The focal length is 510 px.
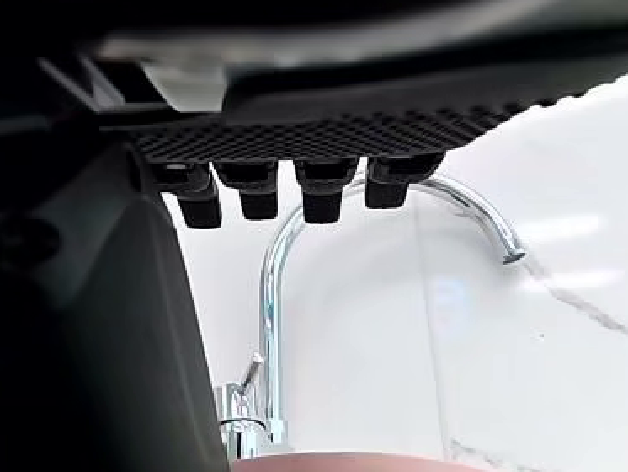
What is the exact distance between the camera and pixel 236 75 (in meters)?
0.06

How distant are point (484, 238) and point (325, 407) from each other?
0.22 metres

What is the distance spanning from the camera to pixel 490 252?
49.2cm

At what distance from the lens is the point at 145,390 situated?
0.06 m

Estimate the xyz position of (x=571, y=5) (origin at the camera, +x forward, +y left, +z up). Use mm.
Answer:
(54, -24, 22)

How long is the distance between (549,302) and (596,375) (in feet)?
0.23

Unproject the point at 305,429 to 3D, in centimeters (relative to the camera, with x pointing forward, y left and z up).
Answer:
(48.5, 0.8, -19.0)

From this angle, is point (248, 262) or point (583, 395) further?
point (248, 262)

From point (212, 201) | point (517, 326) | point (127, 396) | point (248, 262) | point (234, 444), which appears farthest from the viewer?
point (248, 262)

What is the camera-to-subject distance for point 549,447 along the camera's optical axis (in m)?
0.41

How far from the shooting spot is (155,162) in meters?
0.09

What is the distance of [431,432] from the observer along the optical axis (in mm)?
443

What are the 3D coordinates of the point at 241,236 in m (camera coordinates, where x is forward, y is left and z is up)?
(0.605, 0.086, -0.002)

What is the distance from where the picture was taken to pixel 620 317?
431mm

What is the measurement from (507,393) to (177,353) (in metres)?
0.43

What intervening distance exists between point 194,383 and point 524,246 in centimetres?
46.4

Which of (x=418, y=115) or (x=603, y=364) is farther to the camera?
(x=603, y=364)

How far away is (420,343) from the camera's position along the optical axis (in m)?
0.48

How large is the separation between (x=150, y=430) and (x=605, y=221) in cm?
49.4

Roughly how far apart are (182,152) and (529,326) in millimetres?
436

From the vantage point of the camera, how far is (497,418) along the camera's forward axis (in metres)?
0.43

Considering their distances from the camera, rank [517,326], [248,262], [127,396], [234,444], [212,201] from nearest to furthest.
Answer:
1. [127,396]
2. [212,201]
3. [234,444]
4. [517,326]
5. [248,262]
